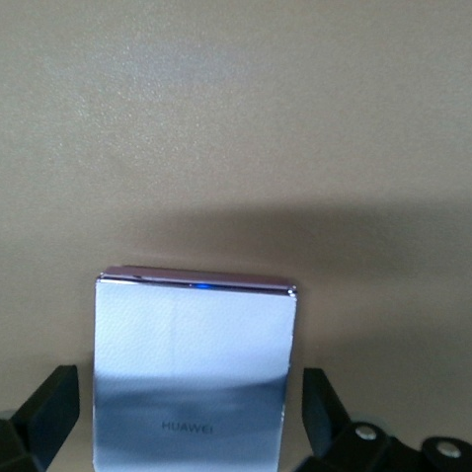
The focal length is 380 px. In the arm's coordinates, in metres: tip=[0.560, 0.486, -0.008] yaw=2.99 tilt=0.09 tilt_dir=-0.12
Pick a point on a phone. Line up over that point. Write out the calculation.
Phone: at (193, 370)
Spot straight below the gripper: (194, 377)
Gap right in the picture: about 0.002 m
Gap up in the picture: about 0.012 m
Picture right, in the arm's axes = (cos(yaw), sin(yaw)) = (cos(2.99), sin(2.99)) = (-0.989, 0.151)
Picture up, in the arm's axes = (-sin(yaw), cos(yaw)) = (-0.151, -0.989)
Move = gap right * picture right + gap up * picture up = 0.002 * (-0.989, 0.151) + 0.012 * (-0.151, -0.989) = (-0.004, -0.012) m
New position = tip + move = (0.560, 0.486) + (-0.004, -0.012) = (0.556, 0.474) m
Distance to move = sqrt((-0.004)^2 + (-0.012)^2) = 0.013 m
Lined up already (within 0.02 m)? 0.013 < 0.02, so yes
